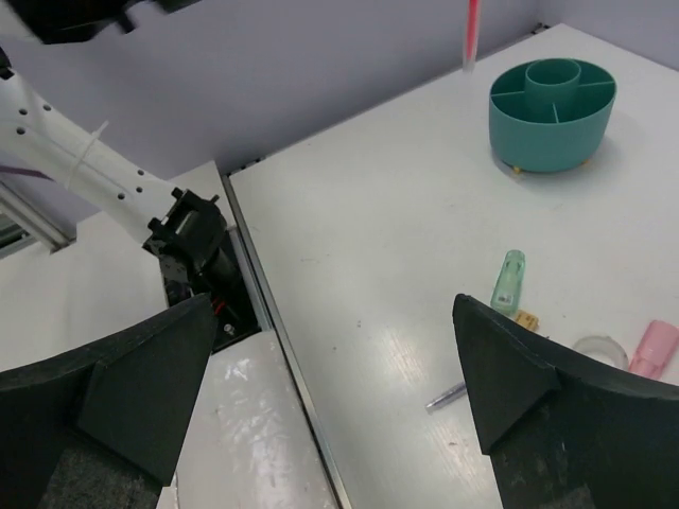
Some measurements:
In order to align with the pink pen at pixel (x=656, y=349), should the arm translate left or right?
right
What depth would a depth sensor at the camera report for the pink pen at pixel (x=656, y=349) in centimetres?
38.6
